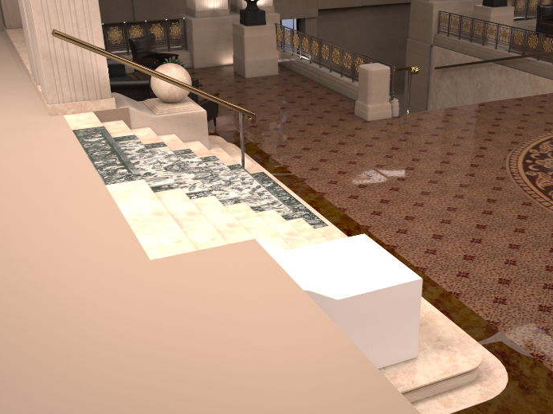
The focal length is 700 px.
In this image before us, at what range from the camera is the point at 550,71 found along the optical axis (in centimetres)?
1370

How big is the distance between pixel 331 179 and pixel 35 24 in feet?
12.4

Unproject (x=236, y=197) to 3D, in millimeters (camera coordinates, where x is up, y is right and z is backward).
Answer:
(84, -386, -6868)

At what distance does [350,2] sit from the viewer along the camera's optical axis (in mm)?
23240

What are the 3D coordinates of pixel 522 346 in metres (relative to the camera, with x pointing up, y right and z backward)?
(-1.10, 1.94, -5.38)

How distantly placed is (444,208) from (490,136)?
2961 millimetres

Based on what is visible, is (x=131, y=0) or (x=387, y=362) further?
(x=131, y=0)

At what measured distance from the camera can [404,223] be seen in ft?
25.0

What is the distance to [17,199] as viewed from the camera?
19.4 feet

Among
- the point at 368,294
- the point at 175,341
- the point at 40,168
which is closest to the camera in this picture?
the point at 175,341

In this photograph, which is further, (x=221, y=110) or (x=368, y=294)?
(x=221, y=110)

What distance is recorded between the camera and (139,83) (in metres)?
11.2

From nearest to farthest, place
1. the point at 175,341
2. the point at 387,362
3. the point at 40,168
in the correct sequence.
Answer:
the point at 175,341 → the point at 387,362 → the point at 40,168

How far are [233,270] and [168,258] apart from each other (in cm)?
49

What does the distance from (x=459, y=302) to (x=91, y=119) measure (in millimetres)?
4584

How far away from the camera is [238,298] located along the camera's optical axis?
4324mm

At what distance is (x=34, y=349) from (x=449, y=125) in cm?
840

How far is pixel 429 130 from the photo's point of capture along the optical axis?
423 inches

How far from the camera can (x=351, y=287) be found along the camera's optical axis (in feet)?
15.5

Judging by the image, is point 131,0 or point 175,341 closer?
point 175,341

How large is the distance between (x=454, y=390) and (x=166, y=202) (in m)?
2.89

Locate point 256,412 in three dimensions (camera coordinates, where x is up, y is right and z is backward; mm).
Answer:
(-986, -94, -3312)

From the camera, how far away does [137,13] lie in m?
20.8
